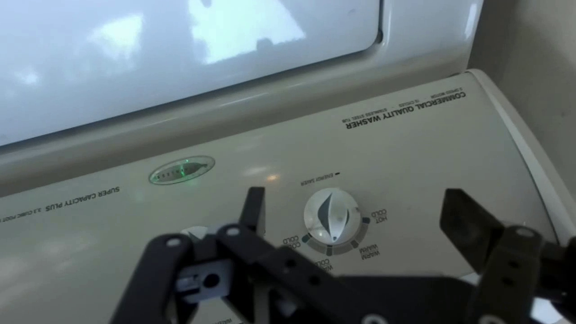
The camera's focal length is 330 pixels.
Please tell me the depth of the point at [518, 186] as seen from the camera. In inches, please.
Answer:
9.5
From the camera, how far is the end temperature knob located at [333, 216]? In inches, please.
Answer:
8.2
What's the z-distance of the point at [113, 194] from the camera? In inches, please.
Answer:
9.5
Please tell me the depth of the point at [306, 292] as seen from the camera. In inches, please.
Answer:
3.2
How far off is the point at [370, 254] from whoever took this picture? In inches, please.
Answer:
9.1
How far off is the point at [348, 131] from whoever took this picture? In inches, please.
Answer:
10.0
